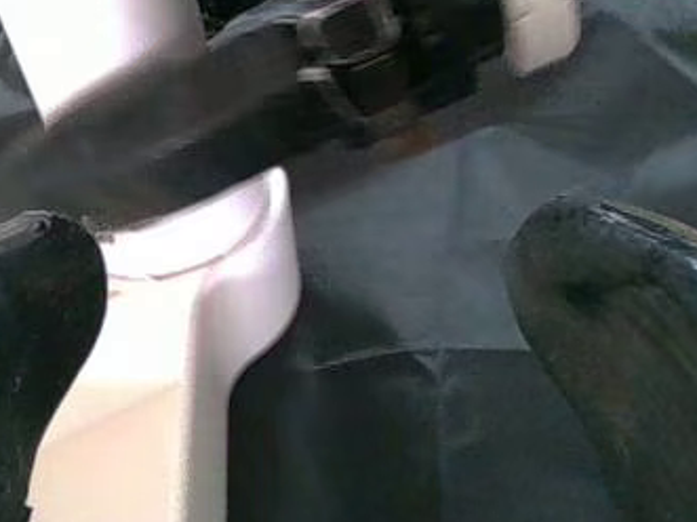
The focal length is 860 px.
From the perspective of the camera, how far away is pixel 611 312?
0.085 meters

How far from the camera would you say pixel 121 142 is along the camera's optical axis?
5.34 inches

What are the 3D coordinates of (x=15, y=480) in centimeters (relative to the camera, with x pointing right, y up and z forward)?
(-2.9, -1.9, 7.2)

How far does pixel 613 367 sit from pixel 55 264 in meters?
0.055

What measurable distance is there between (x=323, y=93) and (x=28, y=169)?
0.055m

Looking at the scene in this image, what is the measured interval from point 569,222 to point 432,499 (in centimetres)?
14.3

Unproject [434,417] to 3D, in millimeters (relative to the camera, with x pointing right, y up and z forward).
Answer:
(22, -42, 237)

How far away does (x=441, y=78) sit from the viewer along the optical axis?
0.142 m

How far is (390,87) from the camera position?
13.6 cm

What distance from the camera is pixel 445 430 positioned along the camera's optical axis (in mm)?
234

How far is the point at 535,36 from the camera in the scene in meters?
0.140

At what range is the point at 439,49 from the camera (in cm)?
13.8

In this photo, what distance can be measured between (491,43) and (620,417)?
7.6cm

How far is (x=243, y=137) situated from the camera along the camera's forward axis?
13.3cm

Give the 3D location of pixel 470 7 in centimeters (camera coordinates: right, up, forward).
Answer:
(1.9, 4.0, 13.5)

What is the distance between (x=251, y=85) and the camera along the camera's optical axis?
130 mm

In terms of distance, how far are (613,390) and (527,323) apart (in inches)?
0.77

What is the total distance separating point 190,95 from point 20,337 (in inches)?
2.64
